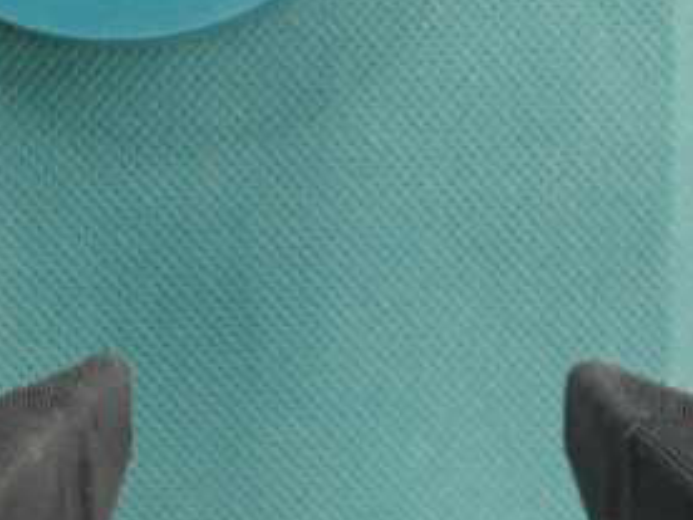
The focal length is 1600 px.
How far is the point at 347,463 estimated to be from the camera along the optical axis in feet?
0.673

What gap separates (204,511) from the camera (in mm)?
204

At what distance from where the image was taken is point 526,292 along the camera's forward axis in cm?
20.5

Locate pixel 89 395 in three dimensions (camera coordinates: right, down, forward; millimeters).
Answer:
(-25, 13, 154)

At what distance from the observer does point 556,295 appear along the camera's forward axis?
0.674 feet

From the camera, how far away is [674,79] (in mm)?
205

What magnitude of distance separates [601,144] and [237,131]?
46 mm

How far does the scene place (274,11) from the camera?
0.201 metres

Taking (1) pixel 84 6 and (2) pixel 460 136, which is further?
(2) pixel 460 136

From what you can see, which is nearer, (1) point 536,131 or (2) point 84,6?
(2) point 84,6

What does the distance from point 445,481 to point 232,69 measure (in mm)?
59

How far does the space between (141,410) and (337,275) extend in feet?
0.100

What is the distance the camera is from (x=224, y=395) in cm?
20.3

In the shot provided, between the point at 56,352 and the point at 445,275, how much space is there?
0.165 feet

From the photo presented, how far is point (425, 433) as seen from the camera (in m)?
0.205

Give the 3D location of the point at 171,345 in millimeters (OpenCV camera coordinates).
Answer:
(-22, 11, 202)

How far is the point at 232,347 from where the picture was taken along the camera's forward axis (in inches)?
8.00

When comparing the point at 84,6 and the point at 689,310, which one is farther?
the point at 689,310

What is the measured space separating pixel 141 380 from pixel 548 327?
5.2cm

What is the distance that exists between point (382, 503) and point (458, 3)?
0.064m

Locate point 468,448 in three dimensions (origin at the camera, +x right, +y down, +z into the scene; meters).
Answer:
(0.016, 0.024, 0.206)
